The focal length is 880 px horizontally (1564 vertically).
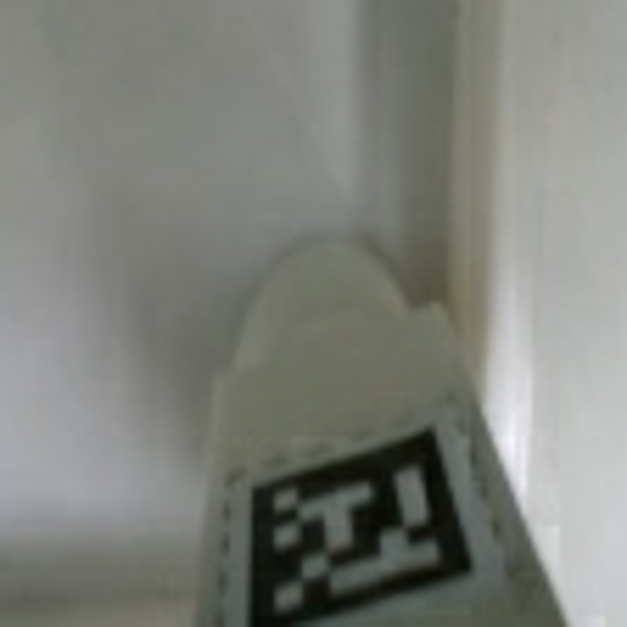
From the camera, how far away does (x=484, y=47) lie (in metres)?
0.123

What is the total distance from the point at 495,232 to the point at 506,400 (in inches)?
0.53

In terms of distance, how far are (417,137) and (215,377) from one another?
0.039 metres

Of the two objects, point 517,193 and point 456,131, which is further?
point 456,131

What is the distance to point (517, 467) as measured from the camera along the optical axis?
0.404 feet

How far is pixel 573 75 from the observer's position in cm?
11.5

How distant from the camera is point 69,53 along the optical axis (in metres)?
0.136

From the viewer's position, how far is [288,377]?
11.1 cm

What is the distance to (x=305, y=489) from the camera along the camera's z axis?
0.305 feet

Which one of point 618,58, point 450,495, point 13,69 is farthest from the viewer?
point 13,69

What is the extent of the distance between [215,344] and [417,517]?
0.213 feet

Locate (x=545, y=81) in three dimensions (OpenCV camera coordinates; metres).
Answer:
(0.030, -0.017, 0.115)

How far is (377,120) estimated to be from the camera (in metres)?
0.141

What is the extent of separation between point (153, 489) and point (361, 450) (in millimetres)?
61

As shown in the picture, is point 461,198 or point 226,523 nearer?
point 226,523

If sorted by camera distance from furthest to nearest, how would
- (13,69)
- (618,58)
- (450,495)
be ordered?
(13,69)
(618,58)
(450,495)

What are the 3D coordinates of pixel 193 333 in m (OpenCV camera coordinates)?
(-0.020, 0.002, 0.144)

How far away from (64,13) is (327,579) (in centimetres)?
7.7

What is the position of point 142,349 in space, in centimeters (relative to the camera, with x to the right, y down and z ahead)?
(-2.8, 0.3, 14.4)

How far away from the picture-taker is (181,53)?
0.137 metres

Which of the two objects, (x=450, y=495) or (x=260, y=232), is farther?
(x=260, y=232)

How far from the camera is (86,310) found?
0.142m
